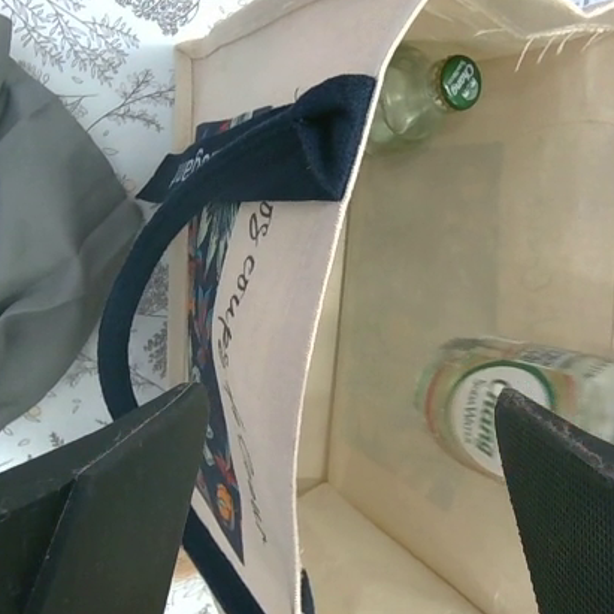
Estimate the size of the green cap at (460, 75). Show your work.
Real span ≈ 2.6 cm
Edges: (460, 56), (460, 109)
Span in the image = 109 - 56 = 53 px
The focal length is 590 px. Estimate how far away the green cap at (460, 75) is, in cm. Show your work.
Distance = focal length × real span / span in the image = 590 × 2.6 / 53 = 28.9 cm
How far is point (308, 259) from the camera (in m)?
0.184
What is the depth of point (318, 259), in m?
0.179
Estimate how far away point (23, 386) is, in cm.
35.2
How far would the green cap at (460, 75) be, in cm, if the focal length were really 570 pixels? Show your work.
Distance = focal length × real span / span in the image = 570 × 2.6 / 53 = 28.0 cm
